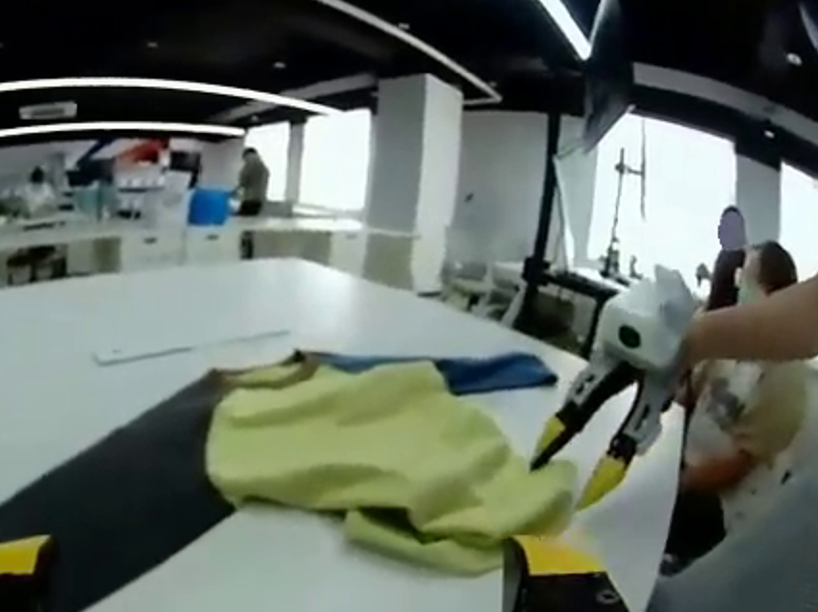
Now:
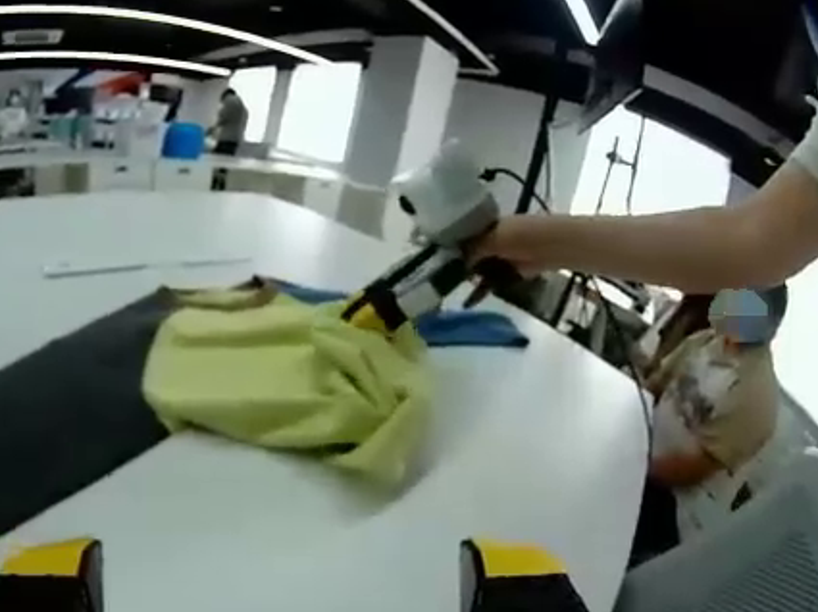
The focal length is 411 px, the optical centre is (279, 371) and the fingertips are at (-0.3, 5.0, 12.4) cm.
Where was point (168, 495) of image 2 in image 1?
[237, 564]
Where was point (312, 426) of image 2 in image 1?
[364, 490]
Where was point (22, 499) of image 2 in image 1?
[104, 575]
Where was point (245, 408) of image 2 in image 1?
[300, 479]
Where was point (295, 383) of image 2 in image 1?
[344, 450]
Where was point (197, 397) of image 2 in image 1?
[256, 473]
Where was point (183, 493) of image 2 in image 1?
[251, 561]
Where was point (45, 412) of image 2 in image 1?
[117, 497]
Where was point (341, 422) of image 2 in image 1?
[390, 485]
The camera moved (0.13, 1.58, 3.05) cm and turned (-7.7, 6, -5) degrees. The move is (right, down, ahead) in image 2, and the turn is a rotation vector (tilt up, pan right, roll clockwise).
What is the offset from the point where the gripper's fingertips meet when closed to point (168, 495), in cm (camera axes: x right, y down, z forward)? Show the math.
Match in image 1: (237, 564)
Lens distortion: too large to triangulate
Estimated depth ≈ 20.3 cm
Right of the camera ≈ -5.8 cm
Down from the camera ≈ 6.5 cm
Offset = (right, down, depth) − fingertips = (-5.8, 6.5, 20.3) − (-0.3, 5.0, 12.4) = (-5.5, 1.5, 7.9) cm
Is that point where the fingertips would close? no
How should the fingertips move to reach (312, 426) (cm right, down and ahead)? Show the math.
Match in image 1: (364, 490)
Lens distortion: too large to triangulate
Estimated depth ≈ 24.6 cm
Right of the camera = (x − centre x) × depth ÷ focal length = (312 − 279) × 24.6 ÷ 411 = 2.0 cm
Down from the camera = (y − centre y) × depth ÷ focal length = (426 − 371) × 24.6 ÷ 411 = 3.3 cm
Offset = (right, down, depth) − fingertips = (2.0, 3.3, 24.6) − (-0.3, 5.0, 12.4) = (2.3, -1.7, 12.2) cm
Is that point where the fingertips would close? no
